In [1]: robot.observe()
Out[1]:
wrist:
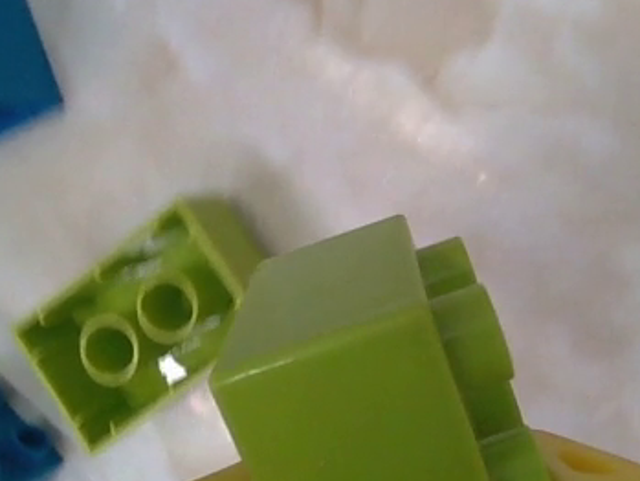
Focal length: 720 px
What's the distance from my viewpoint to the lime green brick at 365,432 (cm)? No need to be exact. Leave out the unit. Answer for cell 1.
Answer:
6
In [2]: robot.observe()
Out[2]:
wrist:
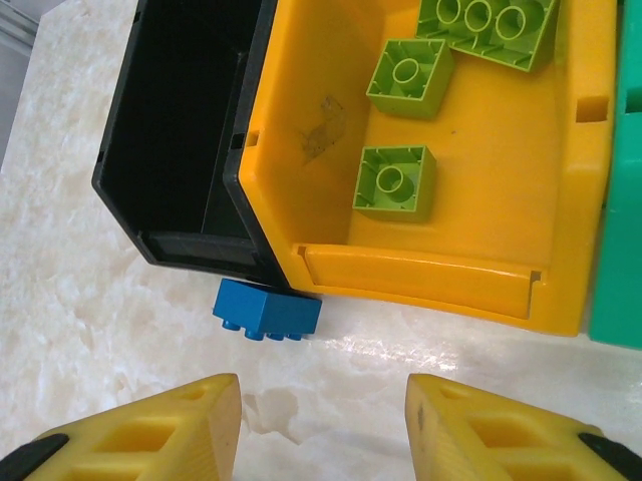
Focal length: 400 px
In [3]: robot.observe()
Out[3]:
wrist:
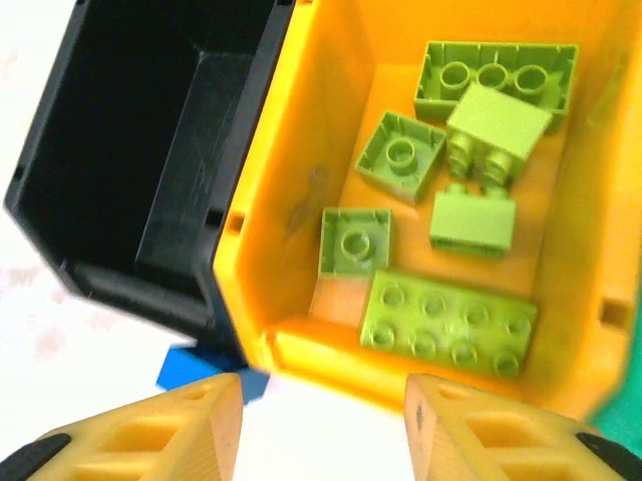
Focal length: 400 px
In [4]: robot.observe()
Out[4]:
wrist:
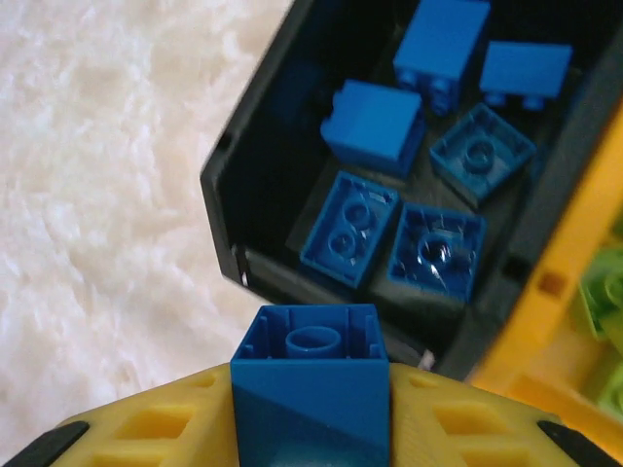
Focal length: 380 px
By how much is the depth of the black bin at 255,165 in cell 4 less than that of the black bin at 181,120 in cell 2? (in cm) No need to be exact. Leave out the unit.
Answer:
10
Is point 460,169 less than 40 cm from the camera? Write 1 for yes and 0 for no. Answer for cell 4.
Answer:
1
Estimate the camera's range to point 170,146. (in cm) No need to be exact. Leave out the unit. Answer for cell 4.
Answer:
26
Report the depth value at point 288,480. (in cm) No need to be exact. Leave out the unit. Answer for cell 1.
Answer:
6
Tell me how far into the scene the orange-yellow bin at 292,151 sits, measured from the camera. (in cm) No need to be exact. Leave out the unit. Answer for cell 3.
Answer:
15
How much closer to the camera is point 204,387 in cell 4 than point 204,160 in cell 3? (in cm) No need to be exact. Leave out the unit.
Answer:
17
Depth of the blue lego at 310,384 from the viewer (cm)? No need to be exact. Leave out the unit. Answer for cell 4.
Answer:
8
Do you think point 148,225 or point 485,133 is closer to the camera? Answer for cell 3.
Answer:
point 485,133
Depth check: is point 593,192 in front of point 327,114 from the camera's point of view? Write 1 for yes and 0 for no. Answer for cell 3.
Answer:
1
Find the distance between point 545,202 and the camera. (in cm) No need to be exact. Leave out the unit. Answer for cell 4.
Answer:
11
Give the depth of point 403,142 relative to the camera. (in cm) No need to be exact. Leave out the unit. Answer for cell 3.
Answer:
18
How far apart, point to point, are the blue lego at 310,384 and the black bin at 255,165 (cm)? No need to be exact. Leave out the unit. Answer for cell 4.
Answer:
11
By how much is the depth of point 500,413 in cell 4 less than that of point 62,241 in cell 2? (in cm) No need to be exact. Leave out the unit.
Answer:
33
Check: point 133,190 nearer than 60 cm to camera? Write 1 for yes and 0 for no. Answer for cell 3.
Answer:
1
